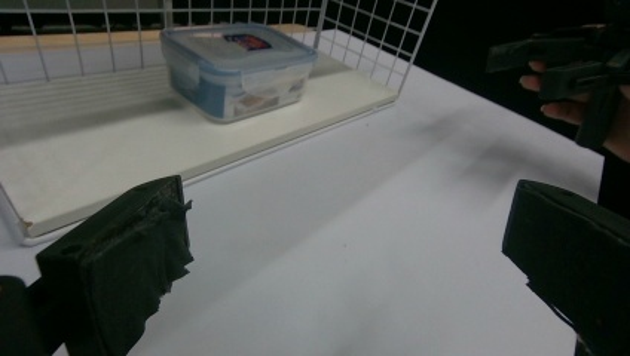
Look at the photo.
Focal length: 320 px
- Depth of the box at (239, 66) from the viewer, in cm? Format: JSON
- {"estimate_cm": 24.9}
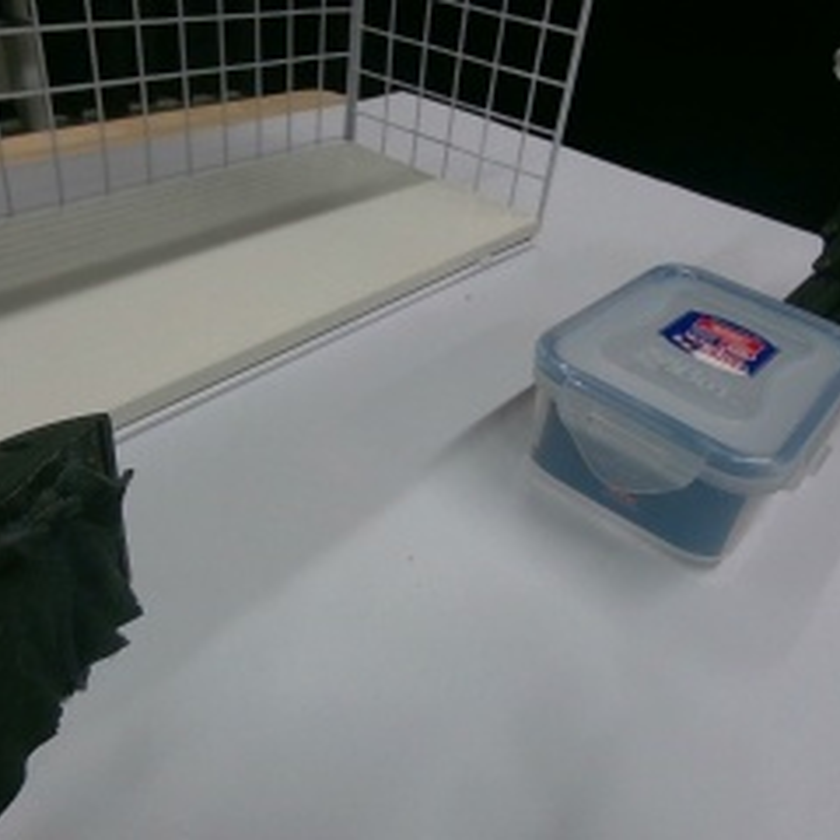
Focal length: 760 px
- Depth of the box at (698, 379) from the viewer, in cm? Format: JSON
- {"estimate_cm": 25.4}
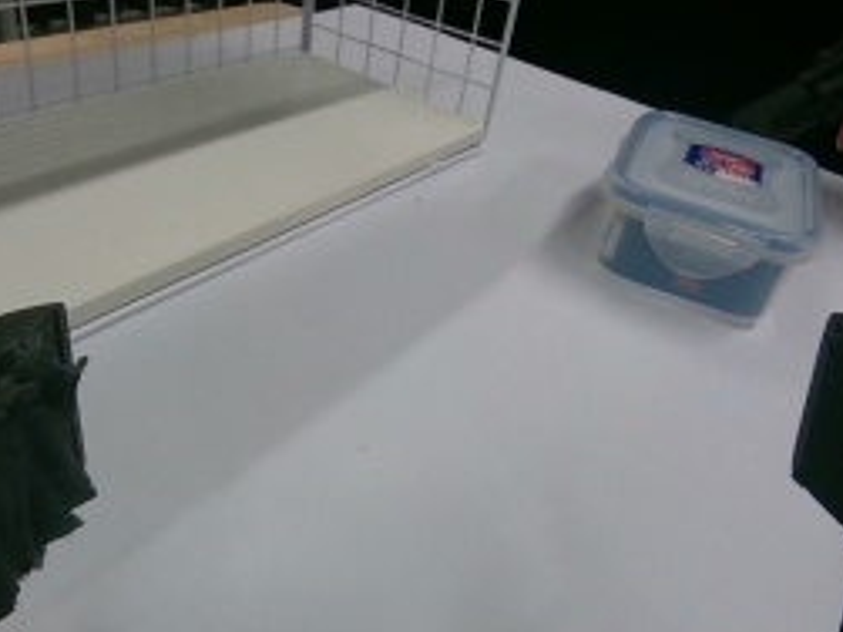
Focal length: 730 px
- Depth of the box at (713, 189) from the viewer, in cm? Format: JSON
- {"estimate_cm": 32.5}
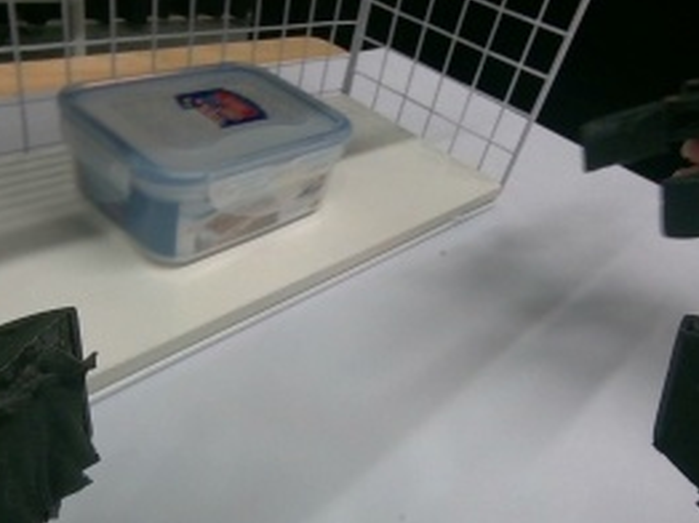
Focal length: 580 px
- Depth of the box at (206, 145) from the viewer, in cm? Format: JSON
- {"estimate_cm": 24.6}
